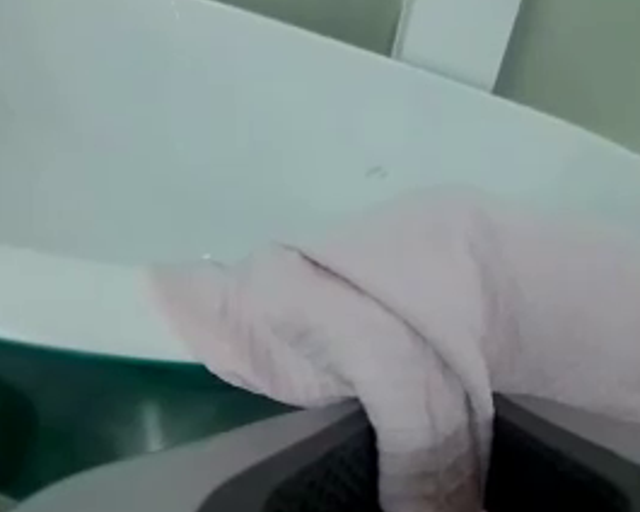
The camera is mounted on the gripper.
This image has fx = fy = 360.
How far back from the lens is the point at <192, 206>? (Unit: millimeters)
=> The distance between the lens and the point at <192, 206> is 710 mm.
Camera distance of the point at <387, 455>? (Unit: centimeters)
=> The camera is separated from the point at <387, 455> by 10.0 cm.
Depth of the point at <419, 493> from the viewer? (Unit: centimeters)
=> Measured from the camera, the point at <419, 493> is 9.9 cm away.
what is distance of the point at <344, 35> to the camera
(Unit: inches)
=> The point at <344, 35> has a depth from the camera of 29.7 in.
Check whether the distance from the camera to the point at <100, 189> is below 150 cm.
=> Yes
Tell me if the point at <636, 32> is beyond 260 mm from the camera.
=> Yes
